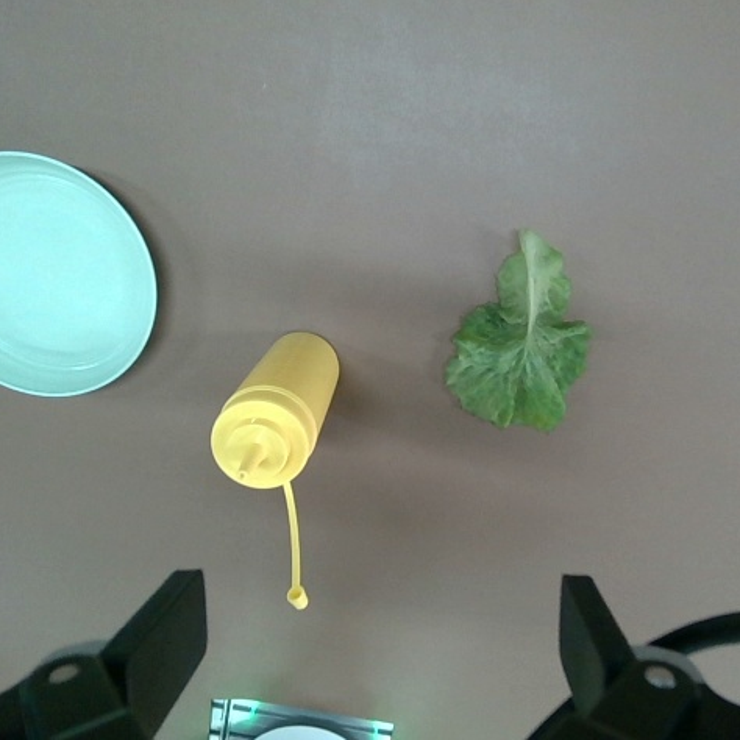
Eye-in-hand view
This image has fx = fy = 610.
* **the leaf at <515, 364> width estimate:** 107 millimeters
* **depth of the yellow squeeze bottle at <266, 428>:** 365 millimeters
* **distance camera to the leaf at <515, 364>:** 513 millimeters
